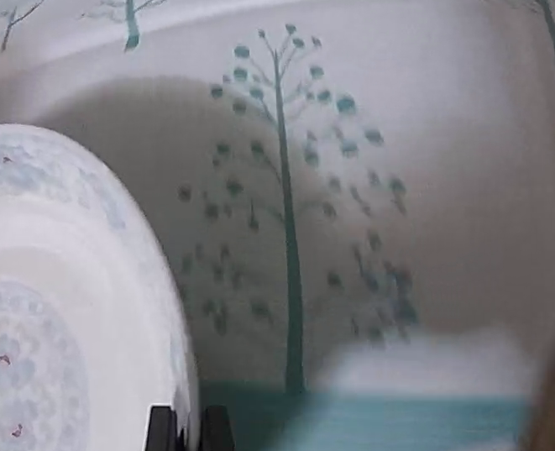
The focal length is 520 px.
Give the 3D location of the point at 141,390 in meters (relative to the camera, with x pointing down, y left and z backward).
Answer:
(0.047, 0.038, -0.136)

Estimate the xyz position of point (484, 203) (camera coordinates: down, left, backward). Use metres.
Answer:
(-0.008, -0.065, -0.152)

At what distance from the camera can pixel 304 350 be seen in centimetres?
16.0

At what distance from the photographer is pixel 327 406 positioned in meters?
0.155

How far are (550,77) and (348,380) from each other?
4.76 inches

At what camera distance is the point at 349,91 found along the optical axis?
0.557 feet

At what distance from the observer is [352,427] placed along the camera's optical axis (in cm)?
15.1

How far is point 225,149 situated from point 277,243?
0.038m

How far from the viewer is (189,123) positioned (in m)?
0.185

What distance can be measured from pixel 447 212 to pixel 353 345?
0.051 meters

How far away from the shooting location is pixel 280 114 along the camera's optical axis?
175mm

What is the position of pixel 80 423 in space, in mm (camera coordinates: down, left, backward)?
(62, 61, -143)

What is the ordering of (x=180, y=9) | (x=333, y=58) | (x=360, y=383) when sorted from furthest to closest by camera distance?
(x=180, y=9) → (x=333, y=58) → (x=360, y=383)

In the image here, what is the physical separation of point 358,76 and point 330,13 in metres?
0.029

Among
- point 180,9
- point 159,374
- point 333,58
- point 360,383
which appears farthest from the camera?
point 180,9

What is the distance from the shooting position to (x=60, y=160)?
136 mm

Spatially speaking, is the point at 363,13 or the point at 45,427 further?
the point at 363,13

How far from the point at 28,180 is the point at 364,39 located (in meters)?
0.123

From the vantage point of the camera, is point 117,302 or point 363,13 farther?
point 363,13

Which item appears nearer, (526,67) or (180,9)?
(526,67)

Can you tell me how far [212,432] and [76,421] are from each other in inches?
2.66

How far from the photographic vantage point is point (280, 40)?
0.180m

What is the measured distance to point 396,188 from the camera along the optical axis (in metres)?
0.160
